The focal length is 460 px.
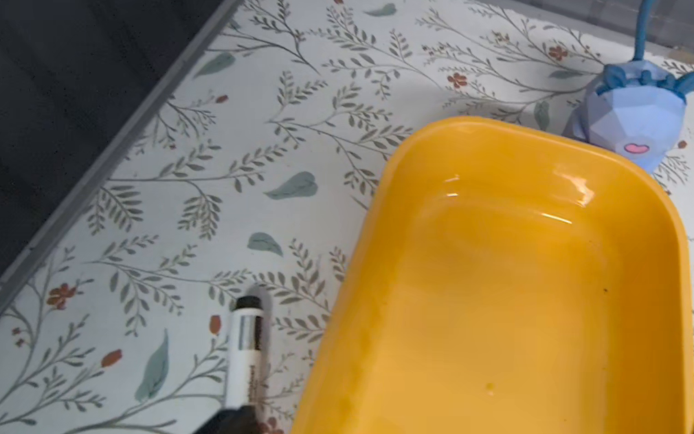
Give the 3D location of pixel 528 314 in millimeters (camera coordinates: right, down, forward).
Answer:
(108, 55, 264)

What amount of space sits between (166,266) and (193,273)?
1.6cm

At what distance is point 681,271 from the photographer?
0.20m

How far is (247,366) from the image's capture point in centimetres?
26.3

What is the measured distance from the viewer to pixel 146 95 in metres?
0.42

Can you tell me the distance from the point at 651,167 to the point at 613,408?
0.420 feet

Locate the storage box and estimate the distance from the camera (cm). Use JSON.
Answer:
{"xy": [530, 157], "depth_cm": 25.5}

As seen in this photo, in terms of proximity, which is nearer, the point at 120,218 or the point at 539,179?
the point at 539,179

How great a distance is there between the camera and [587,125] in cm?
23.5

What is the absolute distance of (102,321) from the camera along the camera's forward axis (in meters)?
0.30

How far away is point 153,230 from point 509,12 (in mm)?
308

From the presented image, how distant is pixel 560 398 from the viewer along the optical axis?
244mm

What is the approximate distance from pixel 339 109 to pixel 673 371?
25.9 centimetres

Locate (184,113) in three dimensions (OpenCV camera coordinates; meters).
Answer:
(-0.105, -0.068, 0.353)

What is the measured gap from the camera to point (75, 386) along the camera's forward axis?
0.941 ft

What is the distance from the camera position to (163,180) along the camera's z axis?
333 mm

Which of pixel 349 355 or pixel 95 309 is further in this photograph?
pixel 95 309

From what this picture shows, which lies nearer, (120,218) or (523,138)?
(523,138)
